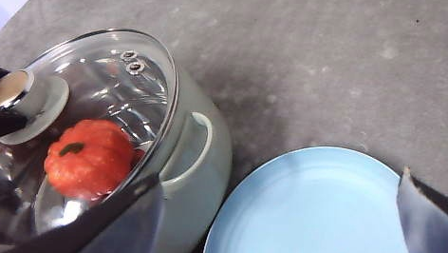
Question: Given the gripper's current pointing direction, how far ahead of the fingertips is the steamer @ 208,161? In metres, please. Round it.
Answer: 0.18 metres.

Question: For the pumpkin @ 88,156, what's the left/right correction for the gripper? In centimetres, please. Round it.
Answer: Left 17 centimetres.

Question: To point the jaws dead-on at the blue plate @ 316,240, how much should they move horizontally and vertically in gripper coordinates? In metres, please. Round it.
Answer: Right 0.03 metres; down 0.18 metres.

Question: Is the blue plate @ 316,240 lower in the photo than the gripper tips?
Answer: Yes.

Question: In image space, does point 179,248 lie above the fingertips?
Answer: No.

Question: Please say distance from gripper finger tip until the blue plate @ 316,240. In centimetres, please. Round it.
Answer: 27 centimetres.

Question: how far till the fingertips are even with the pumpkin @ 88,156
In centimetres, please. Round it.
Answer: 23 centimetres.

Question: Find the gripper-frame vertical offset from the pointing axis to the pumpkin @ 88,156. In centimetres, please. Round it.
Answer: Down 12 centimetres.

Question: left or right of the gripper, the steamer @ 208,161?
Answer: Left.

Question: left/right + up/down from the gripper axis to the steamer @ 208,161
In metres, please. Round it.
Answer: Left 0.06 metres; down 0.09 metres.

